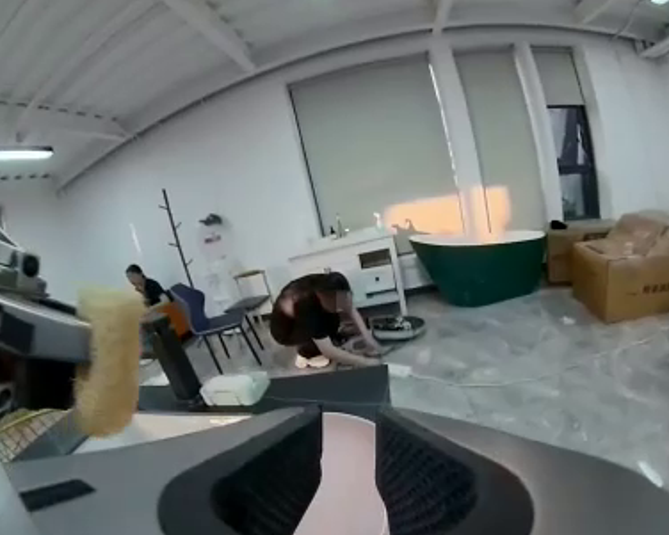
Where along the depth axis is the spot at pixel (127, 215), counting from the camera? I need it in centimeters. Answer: About 325cm.
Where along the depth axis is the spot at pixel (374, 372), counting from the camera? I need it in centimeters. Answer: About 46cm.
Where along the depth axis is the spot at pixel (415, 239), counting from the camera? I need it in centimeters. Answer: About 244cm.
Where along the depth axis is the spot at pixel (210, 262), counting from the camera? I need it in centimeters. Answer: About 301cm.
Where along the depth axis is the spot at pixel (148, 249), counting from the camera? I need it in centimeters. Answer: About 328cm.
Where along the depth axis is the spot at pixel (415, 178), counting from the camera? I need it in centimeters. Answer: About 273cm.
